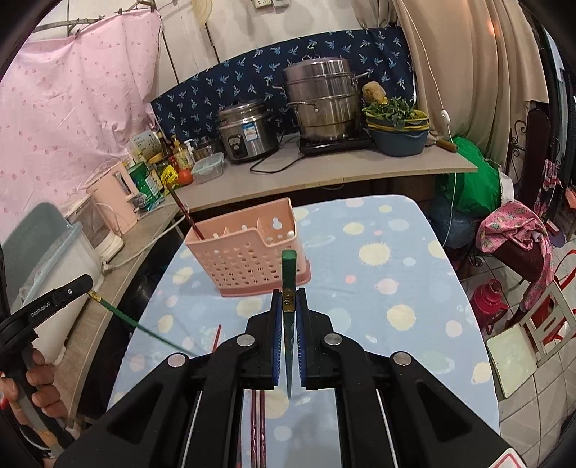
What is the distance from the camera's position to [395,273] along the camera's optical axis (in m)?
0.363

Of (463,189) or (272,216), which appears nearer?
(272,216)

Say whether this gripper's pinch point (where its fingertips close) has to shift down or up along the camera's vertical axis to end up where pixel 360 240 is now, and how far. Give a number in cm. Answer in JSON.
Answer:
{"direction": "up", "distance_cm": 3.9}

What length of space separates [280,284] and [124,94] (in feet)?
4.023

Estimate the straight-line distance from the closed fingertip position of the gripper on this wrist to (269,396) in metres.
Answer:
0.227

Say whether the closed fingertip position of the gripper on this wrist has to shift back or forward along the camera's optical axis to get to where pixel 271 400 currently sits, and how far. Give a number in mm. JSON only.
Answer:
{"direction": "forward", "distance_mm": 126}

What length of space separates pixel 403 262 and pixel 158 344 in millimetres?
510

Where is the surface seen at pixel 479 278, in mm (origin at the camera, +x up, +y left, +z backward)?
(-211, -1108, -935)

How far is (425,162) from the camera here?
606 millimetres

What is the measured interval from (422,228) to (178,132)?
134.7cm

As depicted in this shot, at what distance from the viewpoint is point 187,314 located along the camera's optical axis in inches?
16.35

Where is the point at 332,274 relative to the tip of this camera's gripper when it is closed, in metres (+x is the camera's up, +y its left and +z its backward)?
(-0.023, -0.078, -0.274)

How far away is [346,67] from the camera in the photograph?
59.0 centimetres

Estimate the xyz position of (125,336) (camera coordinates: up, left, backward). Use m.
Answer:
(-0.360, 0.623, -0.620)

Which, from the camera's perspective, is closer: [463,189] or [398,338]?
[398,338]

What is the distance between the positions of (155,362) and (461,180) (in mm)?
1110

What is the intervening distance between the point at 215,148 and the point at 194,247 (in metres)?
0.885

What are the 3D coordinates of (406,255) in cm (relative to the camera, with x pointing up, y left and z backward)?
(-2.5, -22.4, -38.5)

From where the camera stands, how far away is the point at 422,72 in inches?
26.08

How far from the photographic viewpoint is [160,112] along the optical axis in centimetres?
101.1

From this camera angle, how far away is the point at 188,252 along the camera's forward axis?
0.592 meters

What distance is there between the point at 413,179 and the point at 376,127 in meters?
0.240

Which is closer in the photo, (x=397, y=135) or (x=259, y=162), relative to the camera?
(x=397, y=135)

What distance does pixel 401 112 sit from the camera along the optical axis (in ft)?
1.796

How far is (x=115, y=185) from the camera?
61.7 centimetres

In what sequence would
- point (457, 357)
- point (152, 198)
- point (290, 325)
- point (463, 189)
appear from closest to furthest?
point (290, 325)
point (457, 357)
point (463, 189)
point (152, 198)

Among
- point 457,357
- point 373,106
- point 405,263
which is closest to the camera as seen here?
point 457,357
